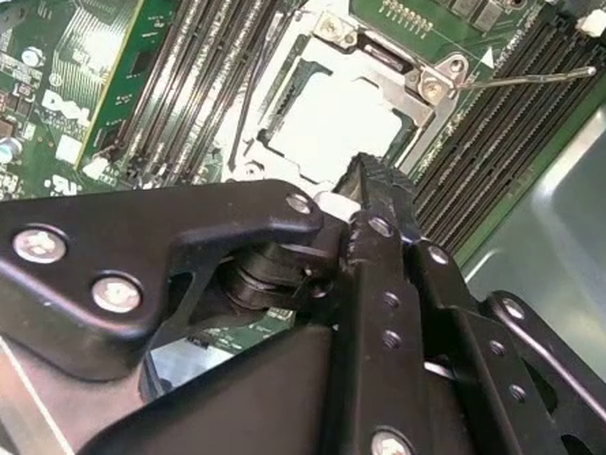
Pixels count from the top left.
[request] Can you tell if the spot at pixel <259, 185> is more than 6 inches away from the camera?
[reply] nope
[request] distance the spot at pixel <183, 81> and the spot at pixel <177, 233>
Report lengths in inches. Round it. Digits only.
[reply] 6
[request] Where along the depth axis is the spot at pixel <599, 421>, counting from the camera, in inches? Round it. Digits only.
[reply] 4
